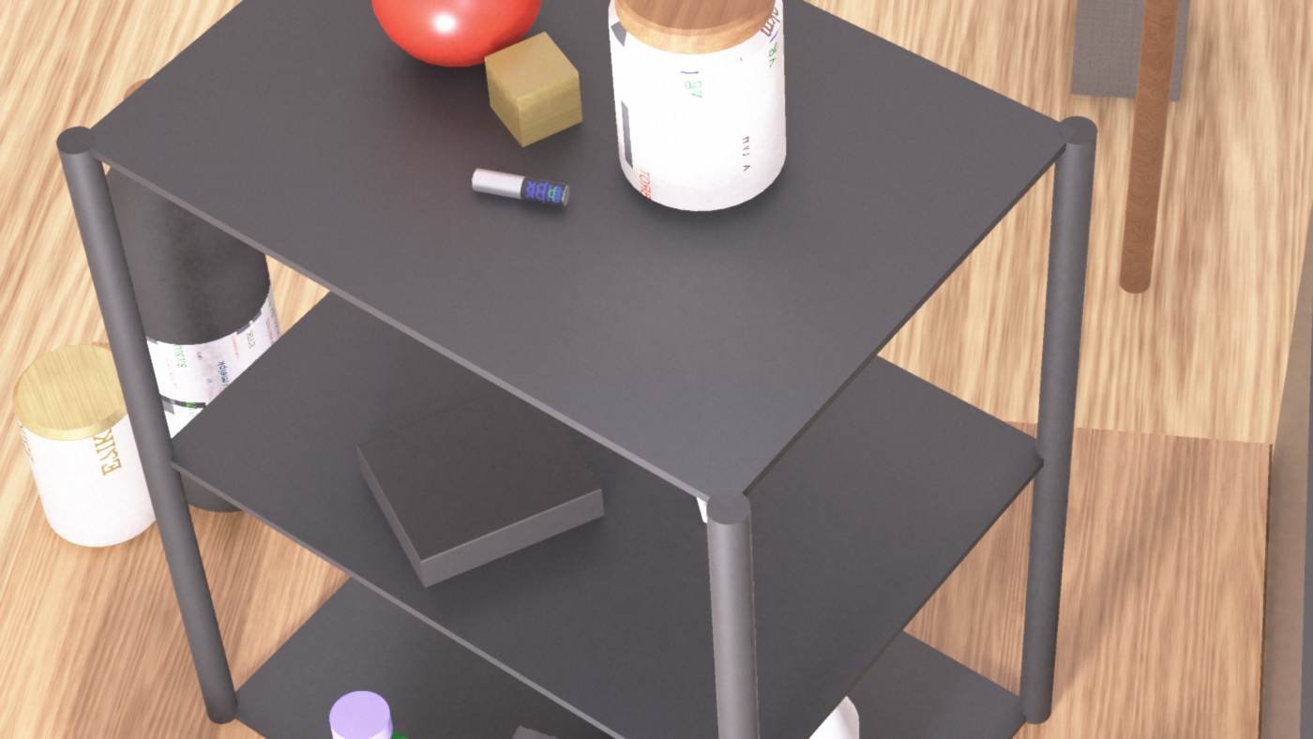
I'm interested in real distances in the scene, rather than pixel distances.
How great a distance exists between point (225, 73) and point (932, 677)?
578mm

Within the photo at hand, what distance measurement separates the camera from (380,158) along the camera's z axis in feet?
4.94

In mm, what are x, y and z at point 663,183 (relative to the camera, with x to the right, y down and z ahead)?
(3, -84, 1459)

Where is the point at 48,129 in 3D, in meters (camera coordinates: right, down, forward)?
(-0.583, -0.230, 3.105)

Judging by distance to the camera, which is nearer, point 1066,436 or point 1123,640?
point 1066,436

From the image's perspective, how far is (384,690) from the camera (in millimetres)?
1875

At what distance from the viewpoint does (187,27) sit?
3190mm

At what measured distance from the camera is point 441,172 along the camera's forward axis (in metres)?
1.50

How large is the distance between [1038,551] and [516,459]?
28.9cm

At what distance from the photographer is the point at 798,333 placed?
142.3cm

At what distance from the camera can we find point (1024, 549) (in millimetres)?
1928

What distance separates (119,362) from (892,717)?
501 mm

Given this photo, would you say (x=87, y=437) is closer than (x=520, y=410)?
No

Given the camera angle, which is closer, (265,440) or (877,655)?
(877,655)

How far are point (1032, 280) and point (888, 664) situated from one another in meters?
1.10

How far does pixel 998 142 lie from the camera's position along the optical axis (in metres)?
1.49

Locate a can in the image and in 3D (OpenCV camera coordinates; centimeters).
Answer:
(83, 446), at (-33.4, 4.5, 188.5)

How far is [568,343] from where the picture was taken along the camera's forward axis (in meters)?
1.43

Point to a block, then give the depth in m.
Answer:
(534, 89), 1.485 m
